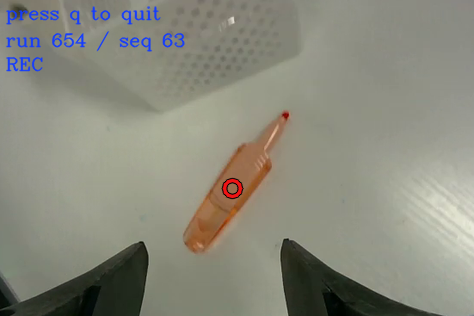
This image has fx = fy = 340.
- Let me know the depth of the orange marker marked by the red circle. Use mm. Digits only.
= 241
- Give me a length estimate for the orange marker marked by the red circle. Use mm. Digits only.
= 123
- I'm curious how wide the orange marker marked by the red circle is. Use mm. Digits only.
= 29
